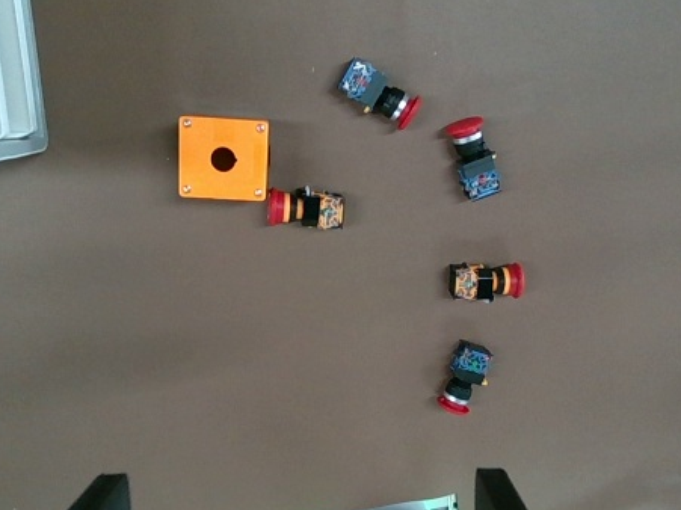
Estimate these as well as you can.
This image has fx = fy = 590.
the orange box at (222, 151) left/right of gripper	left
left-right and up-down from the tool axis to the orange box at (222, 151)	0.098 m left; 0.130 m up
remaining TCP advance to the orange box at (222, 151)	0.374 m
